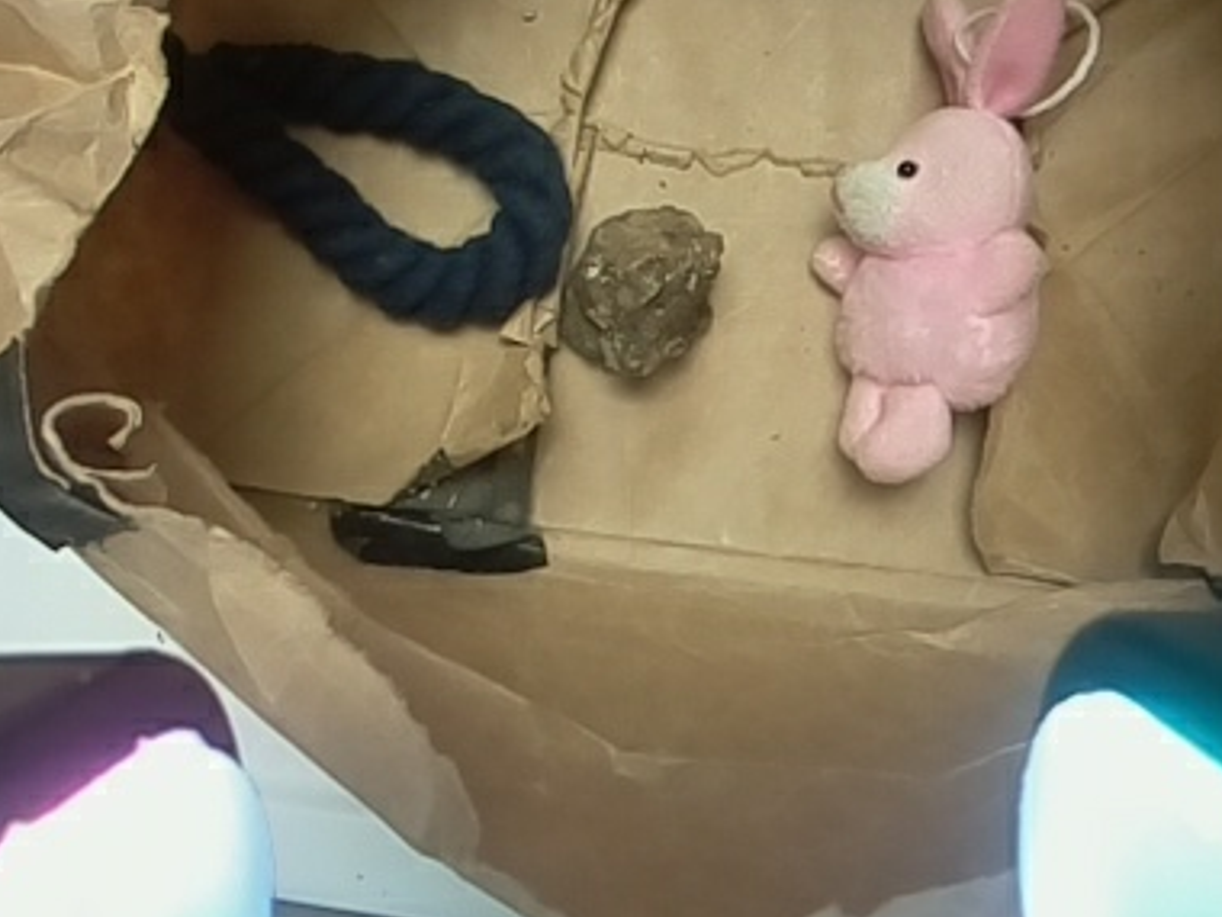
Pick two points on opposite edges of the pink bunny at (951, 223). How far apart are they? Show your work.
True size ≈ 3.7 cm
Opposite edges: (838, 214), (1023, 230)
Size in the image = √((1023 - 838)² + (230 - 214)²) = 186 px
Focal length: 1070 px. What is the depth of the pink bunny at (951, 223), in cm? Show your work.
Distance from the camera = focal length · true size / size in the image = 1070 · 3.7 / 186 = 21.3 cm
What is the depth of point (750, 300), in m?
0.25
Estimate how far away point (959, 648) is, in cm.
21.1
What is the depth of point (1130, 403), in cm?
24.1
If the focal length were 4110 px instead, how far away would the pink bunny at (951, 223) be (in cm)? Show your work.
Distance from the camera = focal length · true size / size in the image = 4110 · 3.7 / 186 = 81.8 cm
